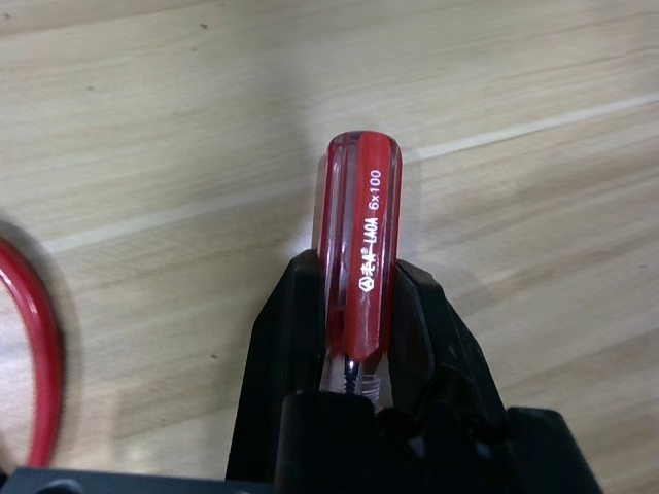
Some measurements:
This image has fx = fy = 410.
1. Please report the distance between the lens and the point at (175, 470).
Approximately 11.7 cm
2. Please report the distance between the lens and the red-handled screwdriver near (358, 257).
Approximately 10.7 cm
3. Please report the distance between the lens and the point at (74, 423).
Approximately 11.7 cm
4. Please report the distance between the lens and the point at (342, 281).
Approximately 10.9 cm
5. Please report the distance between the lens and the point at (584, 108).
Approximately 14.0 cm
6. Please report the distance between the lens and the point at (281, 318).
Approximately 9.0 cm
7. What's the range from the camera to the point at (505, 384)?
Approximately 12.5 cm
